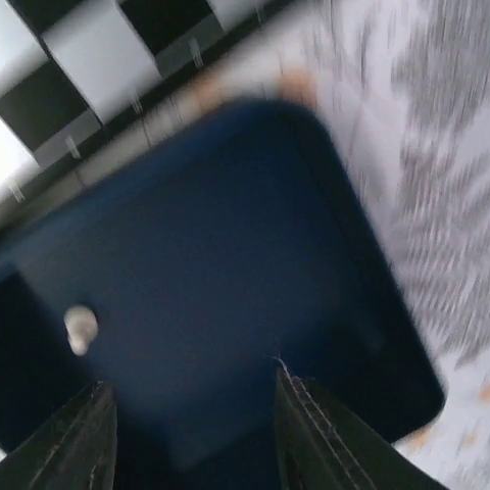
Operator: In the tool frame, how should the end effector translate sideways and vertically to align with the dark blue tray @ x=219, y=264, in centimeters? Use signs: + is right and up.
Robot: [0.8, -3.6]
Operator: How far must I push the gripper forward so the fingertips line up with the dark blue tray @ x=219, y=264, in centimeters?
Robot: 13.5
